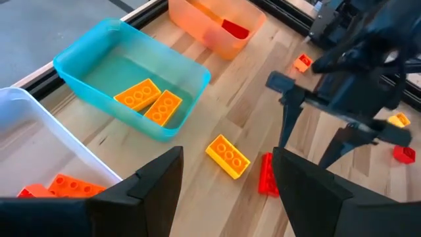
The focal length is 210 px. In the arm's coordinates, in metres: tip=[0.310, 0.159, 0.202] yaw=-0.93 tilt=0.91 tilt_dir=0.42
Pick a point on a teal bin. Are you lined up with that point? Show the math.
Teal bin: at (98, 66)
Where the gripper would land if lowered vertically: (176, 213)
Gap right in the image ≈ -0.150 m
Gap up in the image ≈ 0.220 m
Image right, in the arm's axes = (cos(yaw), sin(yaw)) = (cos(-0.93), sin(-0.93)) = (0.598, -0.802)
Image up, in the arm's axes = (-sin(yaw), cos(yaw)) = (0.802, 0.598)
Move = gap right × image right + gap up × image up = -0.150 × (0.598, -0.802) + 0.220 × (0.802, 0.598) = (0.087, 0.252) m
Target = tip + move = (0.310, 0.159) + (0.087, 0.252) = (0.397, 0.411) m
Distance to move = √(0.087² + 0.252²) = 0.267 m
Lined up (within 0.02 m)? 0.267 ≥ 0.02, so no
